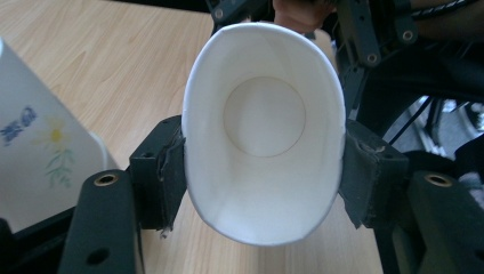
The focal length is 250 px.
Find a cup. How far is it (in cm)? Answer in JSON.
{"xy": [263, 114], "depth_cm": 13.0}
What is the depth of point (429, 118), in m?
1.04
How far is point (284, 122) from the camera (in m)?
0.13
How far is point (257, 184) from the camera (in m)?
0.12
